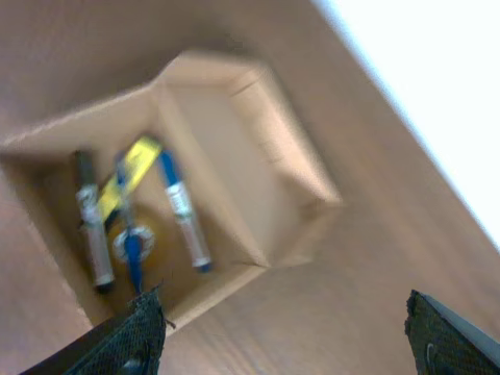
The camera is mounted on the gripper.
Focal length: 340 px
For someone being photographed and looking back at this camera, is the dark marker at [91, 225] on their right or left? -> Right
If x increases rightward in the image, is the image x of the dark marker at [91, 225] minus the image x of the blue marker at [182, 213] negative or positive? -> Negative
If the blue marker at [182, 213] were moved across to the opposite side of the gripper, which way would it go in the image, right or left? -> Right
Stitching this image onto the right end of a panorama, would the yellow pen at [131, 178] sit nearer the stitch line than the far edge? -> Yes
